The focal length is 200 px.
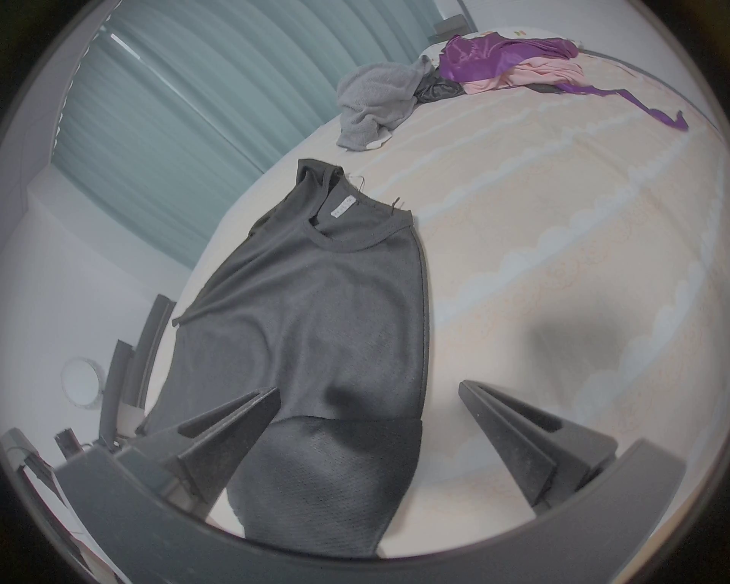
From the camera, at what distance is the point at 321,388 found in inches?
4.64

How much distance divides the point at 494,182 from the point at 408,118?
0.28m

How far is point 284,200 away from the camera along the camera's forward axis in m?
0.30

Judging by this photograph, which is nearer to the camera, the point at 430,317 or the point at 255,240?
the point at 430,317

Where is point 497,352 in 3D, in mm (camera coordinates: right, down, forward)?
(64, 29, 82)

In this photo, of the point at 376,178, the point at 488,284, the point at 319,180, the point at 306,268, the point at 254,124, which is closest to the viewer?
the point at 488,284

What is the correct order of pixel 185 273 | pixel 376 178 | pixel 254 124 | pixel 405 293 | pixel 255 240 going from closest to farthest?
pixel 405 293 → pixel 376 178 → pixel 255 240 → pixel 254 124 → pixel 185 273

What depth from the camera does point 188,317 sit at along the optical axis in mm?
392

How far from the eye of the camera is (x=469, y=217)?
12.5 cm

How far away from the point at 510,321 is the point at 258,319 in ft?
0.72

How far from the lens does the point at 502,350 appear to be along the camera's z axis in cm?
8.1

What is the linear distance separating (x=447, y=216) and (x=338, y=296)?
0.10 meters

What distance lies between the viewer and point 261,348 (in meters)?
0.17

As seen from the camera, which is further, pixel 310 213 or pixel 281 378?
pixel 310 213

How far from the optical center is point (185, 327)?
39.4cm

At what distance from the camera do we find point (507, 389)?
72 mm

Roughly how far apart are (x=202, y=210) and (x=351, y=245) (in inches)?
82.23

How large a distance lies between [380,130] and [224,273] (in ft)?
1.29

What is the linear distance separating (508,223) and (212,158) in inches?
74.47

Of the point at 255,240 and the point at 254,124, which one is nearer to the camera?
the point at 255,240

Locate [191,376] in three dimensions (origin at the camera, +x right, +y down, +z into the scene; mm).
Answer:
(-291, 143, 248)

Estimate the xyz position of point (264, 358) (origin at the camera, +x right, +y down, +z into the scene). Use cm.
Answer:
(-9.0, 6.0, 16.1)

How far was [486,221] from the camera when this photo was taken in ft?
0.38
